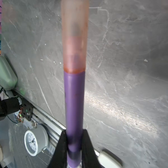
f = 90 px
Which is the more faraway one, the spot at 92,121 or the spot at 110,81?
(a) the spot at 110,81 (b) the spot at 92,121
b
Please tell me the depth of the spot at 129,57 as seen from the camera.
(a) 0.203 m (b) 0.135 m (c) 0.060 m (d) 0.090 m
a
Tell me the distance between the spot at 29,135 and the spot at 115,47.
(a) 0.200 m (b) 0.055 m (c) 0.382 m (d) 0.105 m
c
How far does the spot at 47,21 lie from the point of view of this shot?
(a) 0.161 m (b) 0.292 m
b
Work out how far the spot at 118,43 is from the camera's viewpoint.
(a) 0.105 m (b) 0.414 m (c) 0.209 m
c
